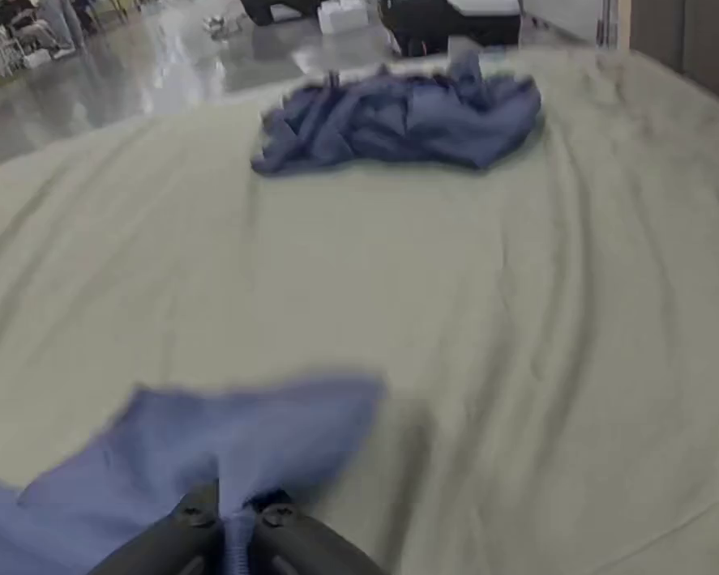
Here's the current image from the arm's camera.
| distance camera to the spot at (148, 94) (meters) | 2.44 |
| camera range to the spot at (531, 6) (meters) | 2.68 |
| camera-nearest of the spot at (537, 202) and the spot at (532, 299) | spot at (532, 299) |
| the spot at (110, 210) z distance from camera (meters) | 0.47 |
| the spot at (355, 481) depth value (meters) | 0.24 |
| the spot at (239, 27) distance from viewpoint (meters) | 3.41 |
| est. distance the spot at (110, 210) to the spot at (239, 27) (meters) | 3.68 |
